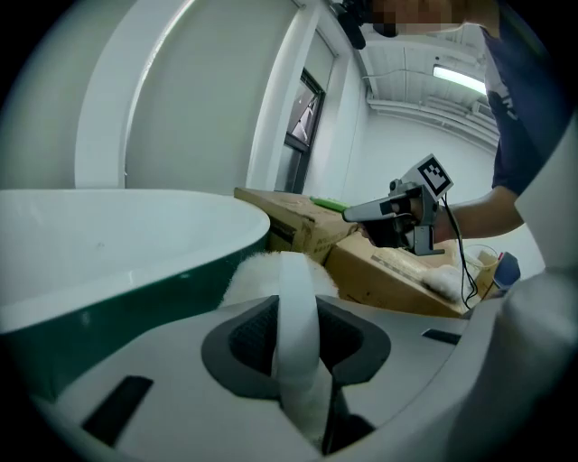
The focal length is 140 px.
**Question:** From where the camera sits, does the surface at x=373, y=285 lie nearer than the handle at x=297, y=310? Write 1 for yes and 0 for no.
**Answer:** 0

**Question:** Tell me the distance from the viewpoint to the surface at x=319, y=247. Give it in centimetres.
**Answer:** 41.3

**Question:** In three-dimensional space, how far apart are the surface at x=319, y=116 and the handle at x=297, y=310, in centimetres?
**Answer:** 200.8

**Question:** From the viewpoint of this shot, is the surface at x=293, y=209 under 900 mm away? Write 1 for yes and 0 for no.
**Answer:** 1

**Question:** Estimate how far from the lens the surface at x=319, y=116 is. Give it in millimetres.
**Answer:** 1393

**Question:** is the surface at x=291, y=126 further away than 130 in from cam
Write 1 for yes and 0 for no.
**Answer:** 0

